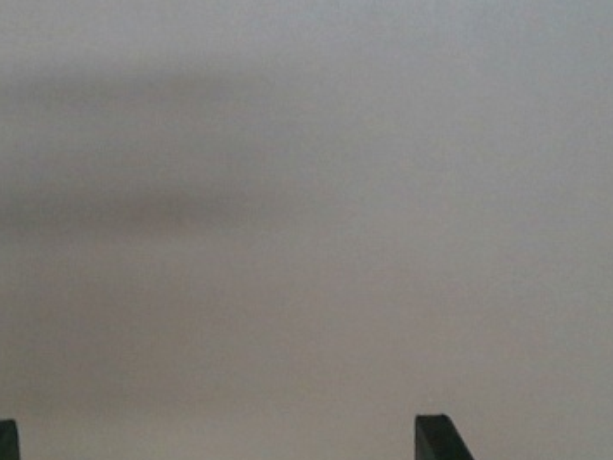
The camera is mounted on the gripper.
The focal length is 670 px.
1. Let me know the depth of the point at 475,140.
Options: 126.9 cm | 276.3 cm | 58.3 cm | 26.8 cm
58.3 cm
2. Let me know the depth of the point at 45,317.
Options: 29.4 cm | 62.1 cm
62.1 cm
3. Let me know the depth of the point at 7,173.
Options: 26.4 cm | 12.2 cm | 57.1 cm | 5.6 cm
57.1 cm
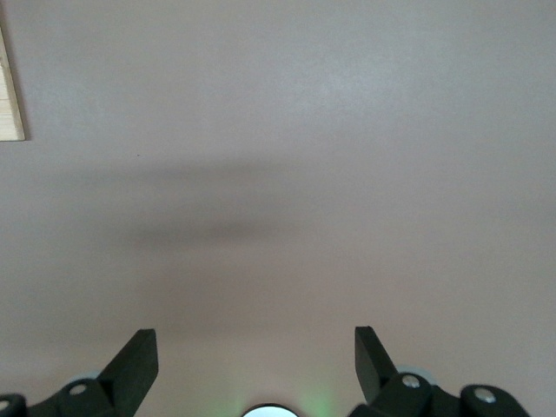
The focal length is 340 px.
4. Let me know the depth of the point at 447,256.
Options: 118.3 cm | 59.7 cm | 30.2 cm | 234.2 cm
59.7 cm
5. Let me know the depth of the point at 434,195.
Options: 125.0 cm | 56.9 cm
56.9 cm
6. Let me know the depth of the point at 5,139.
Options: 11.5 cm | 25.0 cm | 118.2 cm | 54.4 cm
54.4 cm
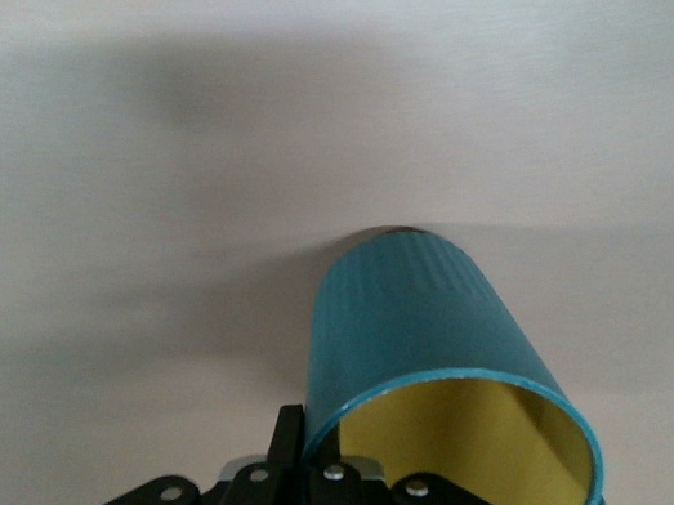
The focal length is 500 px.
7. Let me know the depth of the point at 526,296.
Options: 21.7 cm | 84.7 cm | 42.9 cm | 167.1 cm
21.7 cm
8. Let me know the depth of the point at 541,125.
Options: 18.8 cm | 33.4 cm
18.8 cm
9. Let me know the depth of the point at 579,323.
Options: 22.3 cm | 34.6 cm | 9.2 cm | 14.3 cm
22.3 cm
